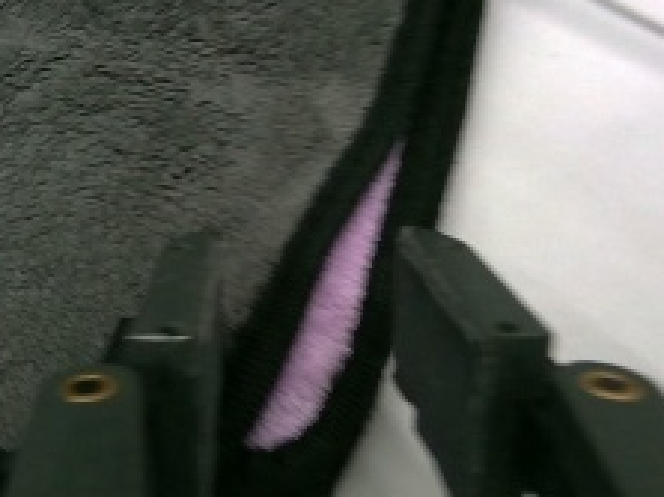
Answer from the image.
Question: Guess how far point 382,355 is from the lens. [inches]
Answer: 4.7

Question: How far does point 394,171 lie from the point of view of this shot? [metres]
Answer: 0.157

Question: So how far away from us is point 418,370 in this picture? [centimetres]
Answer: 9.2

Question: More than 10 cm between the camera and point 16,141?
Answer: Yes.

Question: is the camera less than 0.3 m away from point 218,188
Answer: Yes.

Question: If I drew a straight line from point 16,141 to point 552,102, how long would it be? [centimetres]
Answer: 14.1

